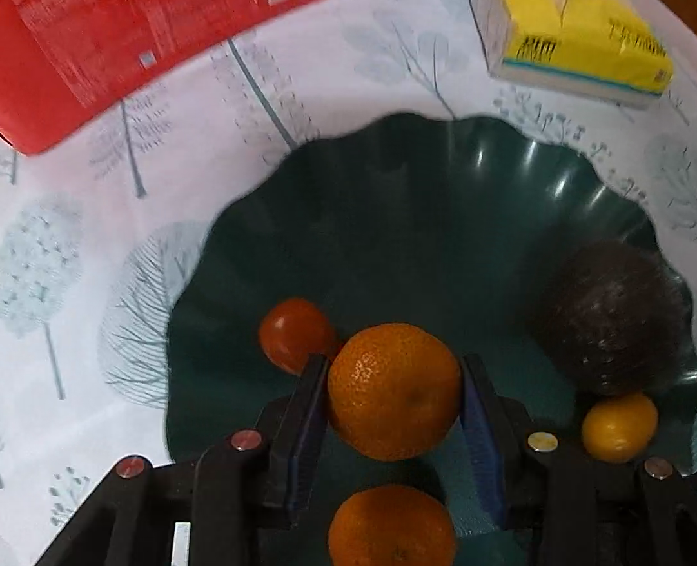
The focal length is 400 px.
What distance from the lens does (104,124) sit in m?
0.206

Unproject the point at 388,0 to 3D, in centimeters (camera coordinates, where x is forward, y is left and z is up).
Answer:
(24.2, -2.5, 21.2)

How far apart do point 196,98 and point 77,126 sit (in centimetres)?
8.8

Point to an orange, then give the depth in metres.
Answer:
(394, 391), 0.097 metres

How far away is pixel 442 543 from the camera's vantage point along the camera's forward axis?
10.9 cm

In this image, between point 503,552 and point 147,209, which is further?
point 147,209

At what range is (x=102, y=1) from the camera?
5.32 inches

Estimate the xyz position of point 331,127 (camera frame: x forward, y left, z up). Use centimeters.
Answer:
(20.1, 1.0, 8.3)

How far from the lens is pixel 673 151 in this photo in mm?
204

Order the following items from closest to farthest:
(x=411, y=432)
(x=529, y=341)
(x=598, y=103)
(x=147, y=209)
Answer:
1. (x=411, y=432)
2. (x=529, y=341)
3. (x=147, y=209)
4. (x=598, y=103)

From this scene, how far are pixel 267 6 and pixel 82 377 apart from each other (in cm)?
24.9

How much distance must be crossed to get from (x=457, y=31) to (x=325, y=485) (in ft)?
0.931

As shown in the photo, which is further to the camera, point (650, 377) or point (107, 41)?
point (107, 41)

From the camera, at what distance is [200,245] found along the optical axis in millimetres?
179

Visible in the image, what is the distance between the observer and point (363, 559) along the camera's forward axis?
105mm

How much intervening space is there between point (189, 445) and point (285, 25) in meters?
0.257

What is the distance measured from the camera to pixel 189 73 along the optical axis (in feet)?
0.712

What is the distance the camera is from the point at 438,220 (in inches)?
6.85
